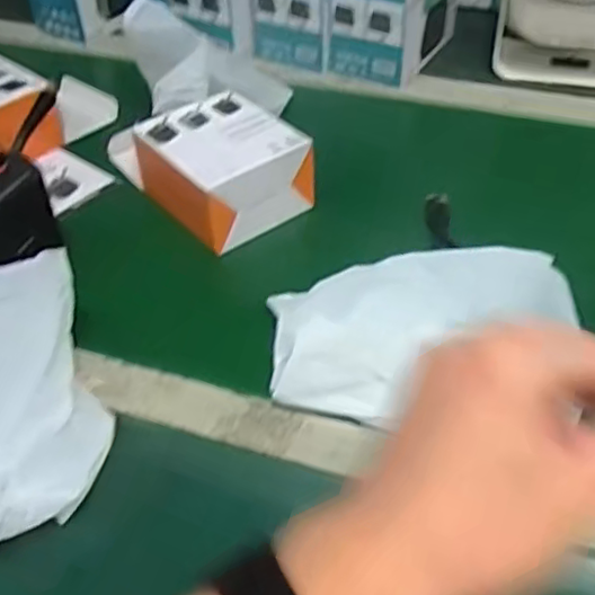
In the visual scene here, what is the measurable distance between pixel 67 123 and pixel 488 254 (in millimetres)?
442

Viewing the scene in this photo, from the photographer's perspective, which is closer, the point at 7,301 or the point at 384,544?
the point at 384,544

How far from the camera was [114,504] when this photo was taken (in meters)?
0.40

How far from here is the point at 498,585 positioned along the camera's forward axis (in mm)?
219

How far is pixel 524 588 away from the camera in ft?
0.72

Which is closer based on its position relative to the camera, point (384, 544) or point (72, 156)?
point (384, 544)

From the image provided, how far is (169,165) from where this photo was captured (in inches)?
21.48

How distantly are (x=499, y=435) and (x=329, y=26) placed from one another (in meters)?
0.59

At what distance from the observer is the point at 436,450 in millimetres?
226

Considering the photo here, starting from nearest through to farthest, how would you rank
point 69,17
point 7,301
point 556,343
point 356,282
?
point 556,343
point 7,301
point 356,282
point 69,17

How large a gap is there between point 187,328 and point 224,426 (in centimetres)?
16.5

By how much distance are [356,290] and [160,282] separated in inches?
7.06

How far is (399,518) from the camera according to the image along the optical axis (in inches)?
8.73

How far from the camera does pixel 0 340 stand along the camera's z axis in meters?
0.41

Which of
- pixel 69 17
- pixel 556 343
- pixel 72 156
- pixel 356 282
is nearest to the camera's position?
pixel 556 343

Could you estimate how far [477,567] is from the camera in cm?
21.9

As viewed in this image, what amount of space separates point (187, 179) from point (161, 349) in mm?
136

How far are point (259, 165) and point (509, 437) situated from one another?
0.35m

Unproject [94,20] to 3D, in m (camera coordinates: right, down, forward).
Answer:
(-0.231, -0.314, 0.813)

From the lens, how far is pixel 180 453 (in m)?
0.41

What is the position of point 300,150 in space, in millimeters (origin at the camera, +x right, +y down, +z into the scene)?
(2, -113, 552)

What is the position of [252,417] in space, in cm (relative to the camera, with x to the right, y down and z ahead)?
(-2.7, 7.2, 43.9)

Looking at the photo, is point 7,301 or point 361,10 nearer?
point 7,301
